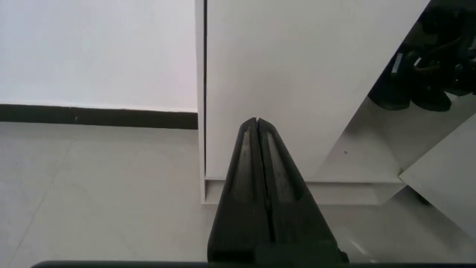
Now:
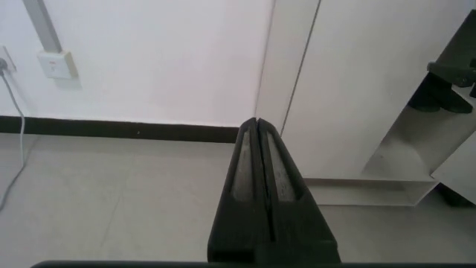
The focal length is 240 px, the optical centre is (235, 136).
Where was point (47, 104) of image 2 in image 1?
out of view
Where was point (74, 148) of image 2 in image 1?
[3, 135]
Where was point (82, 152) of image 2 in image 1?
[10, 140]
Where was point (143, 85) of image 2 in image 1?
[65, 64]
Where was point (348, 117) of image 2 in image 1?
[282, 115]
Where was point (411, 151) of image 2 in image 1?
[383, 146]
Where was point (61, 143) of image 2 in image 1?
out of view
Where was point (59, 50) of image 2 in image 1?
out of view
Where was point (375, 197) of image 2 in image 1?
[339, 195]
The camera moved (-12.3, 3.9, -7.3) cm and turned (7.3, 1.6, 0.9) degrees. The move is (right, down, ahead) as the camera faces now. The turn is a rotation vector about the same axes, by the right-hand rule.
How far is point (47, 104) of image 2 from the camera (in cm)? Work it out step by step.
Same point in image 1: out of view, so can't triangulate
Depth ≈ 50.8 cm
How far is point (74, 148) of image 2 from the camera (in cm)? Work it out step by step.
Same point in image 1: (3, 135)
Lens distortion: small
With the camera's turn undone = (3, 135) rotated by (-7.3, -1.6, -0.9) degrees = (-12, 170)
Disparity in x = -12 - 74 = -86 px
Pixels from centre = -12 - 235 = -247 px
Depth = (focal length × move right - pixels from centre × move ahead) / disparity = (240 × (-12.3) - (-247) × (-7.3)) / (-86) = (-2952 - 1803.1) / (-86) = -4755.1 / (-86) = 55.3 cm
